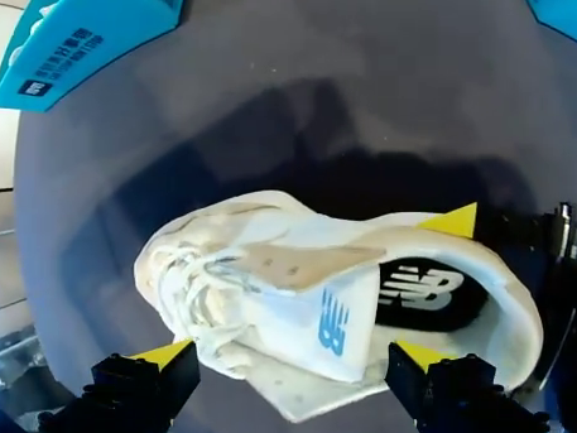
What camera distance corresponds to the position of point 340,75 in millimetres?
197

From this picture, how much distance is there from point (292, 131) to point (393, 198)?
0.315 feet

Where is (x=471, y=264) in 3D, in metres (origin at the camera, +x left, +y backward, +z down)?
(-0.084, -0.100, 0.020)

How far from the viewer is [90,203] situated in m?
0.29

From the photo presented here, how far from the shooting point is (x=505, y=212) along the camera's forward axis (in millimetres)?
168

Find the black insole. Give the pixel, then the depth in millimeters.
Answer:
[429,292], 149 millimeters

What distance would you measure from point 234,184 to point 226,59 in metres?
0.12

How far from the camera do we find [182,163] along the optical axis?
0.788 feet

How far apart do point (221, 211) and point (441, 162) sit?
17.1 cm

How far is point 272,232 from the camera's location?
0.15 meters

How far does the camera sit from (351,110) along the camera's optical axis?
197 millimetres

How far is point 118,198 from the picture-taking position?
26.8cm

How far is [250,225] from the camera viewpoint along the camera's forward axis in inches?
6.48

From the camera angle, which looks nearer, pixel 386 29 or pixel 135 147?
pixel 386 29

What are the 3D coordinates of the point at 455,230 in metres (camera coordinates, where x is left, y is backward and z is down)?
(-0.093, -0.128, 0.006)

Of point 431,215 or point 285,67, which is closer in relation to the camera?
point 431,215

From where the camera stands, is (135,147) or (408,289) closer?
(408,289)

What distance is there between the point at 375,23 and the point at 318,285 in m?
0.23
